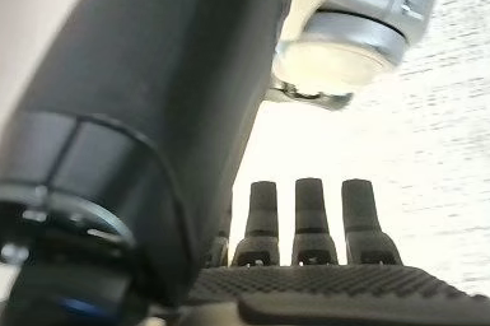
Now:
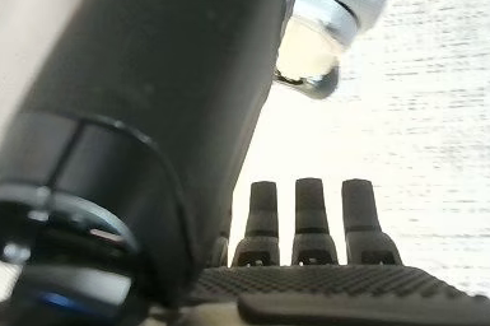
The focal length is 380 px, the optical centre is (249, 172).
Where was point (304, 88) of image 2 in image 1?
[320, 100]
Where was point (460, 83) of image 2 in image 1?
[476, 72]
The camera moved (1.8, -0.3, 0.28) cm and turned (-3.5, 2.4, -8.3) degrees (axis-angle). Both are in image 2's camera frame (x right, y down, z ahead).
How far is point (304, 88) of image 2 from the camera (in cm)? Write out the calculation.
Match in image 1: (320, 100)
Lens distortion: small
With the camera's turn undone = (320, 100) rotated by (3.5, -2.4, 8.3) degrees = (316, 86)
Disparity in x = 316 − 304 = 12 px
Pixels from centre = 316 − 249 = 67 px
Depth = (focal length × move right − pixels from centre × move ahead) ÷ disparity = (380 × 1.8 − 67 × 0.28) ÷ 12 = (684 − 18.76) ÷ 12 = 665.24 ÷ 12 = 55.4 cm
